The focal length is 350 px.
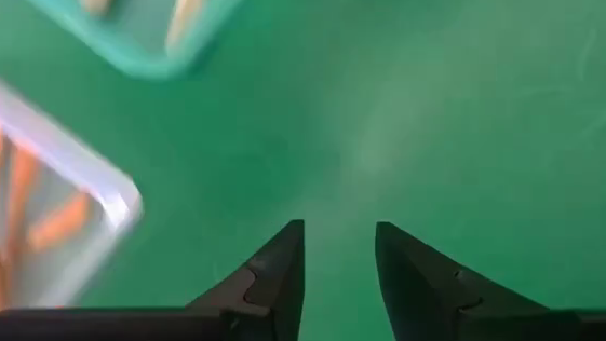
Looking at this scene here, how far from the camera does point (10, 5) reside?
0.771 feet

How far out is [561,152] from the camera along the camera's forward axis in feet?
0.892

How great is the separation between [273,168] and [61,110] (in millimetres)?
152

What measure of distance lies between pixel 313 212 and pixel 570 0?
0.824ft

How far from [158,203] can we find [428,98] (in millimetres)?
214

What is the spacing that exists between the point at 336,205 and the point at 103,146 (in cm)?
17.4

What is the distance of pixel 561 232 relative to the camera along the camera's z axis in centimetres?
27.9

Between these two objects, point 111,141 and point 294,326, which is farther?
point 111,141

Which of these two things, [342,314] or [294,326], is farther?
[342,314]

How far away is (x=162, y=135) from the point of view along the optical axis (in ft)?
0.825

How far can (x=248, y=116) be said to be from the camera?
254 millimetres

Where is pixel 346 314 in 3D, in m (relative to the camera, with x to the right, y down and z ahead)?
(0.034, 0.115, 0.276)

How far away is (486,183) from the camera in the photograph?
271 millimetres

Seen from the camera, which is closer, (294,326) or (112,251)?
(294,326)

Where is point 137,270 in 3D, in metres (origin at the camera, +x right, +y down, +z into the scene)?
(-0.124, 0.075, 0.262)

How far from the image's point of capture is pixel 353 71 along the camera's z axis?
0.255 m

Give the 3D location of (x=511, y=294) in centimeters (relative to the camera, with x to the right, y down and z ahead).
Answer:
(3.8, 2.3, 6.2)

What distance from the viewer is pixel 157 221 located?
0.259m

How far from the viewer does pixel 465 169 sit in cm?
26.8

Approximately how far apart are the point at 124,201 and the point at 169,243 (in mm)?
44

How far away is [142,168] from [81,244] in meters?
0.071
